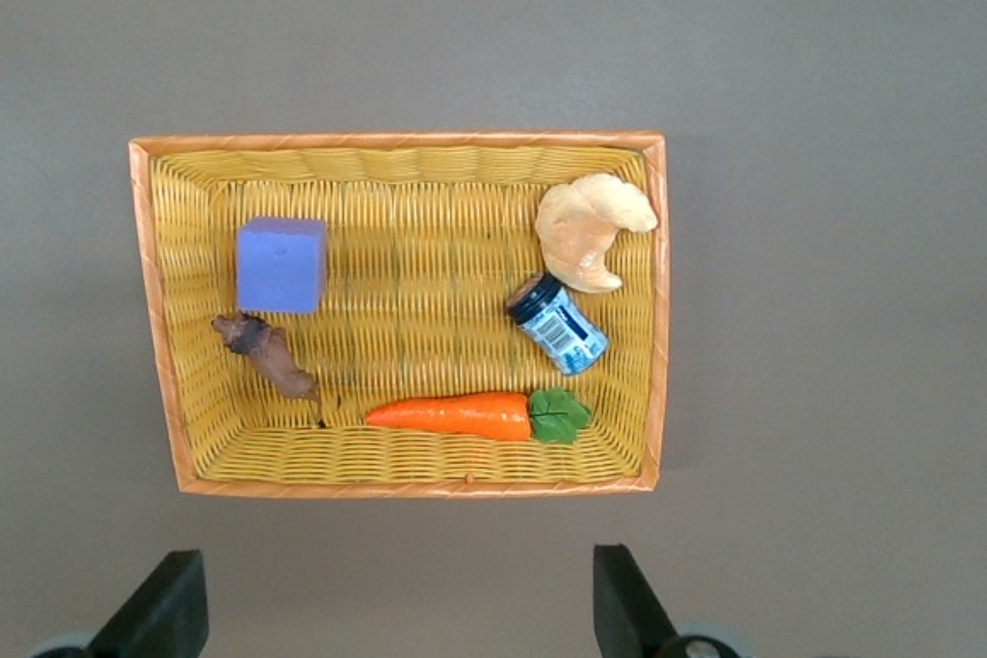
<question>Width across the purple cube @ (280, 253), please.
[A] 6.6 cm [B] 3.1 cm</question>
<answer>[A]</answer>
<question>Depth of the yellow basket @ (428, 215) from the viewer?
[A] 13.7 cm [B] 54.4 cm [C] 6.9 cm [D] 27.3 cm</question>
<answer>[B]</answer>
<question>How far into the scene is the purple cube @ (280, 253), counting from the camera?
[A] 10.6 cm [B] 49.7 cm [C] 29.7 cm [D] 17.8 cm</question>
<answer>[B]</answer>
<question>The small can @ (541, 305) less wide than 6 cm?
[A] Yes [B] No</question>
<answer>[A]</answer>
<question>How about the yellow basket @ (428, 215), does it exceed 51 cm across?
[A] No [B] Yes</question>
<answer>[A]</answer>
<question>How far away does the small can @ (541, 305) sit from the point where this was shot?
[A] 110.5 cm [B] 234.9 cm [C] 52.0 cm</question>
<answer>[C]</answer>
